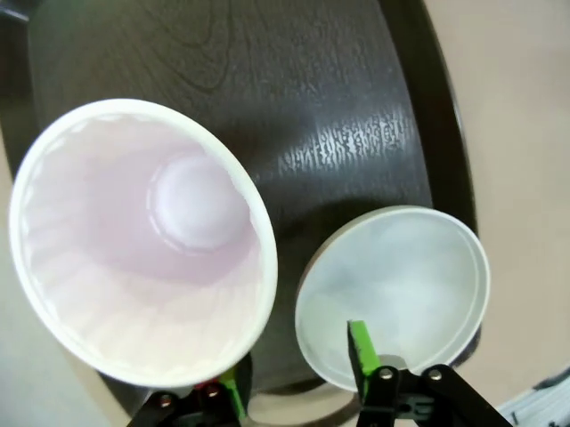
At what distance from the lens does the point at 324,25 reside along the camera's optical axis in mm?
160

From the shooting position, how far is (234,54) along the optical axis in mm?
163

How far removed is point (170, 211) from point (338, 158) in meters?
0.10

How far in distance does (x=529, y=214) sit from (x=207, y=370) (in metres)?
0.29

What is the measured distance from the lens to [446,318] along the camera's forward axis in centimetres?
16.1

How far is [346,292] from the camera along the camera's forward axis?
164 mm

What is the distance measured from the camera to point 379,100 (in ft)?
0.57

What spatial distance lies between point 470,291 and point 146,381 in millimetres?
164

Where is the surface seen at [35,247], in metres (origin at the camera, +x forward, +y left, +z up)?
(0.085, 0.080, -0.009)

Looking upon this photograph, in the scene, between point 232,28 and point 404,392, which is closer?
point 404,392

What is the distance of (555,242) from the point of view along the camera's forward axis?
24.1 centimetres

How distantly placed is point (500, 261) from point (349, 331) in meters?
0.20

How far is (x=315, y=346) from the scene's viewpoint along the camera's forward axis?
0.15 m

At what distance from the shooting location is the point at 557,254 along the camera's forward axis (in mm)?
246

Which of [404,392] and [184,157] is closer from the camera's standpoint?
[404,392]

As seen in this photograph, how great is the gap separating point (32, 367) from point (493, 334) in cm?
44.5

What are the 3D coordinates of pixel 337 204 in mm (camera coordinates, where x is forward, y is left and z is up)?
(190, -35, 10)

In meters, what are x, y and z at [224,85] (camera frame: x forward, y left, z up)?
(0.168, 0.030, 0.075)

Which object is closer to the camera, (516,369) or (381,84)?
(381,84)

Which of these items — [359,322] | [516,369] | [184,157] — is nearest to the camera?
[359,322]

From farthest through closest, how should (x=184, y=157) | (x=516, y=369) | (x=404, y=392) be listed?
(x=516, y=369)
(x=184, y=157)
(x=404, y=392)

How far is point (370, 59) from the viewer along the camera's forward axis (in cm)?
16.8

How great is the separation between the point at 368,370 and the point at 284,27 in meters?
0.17
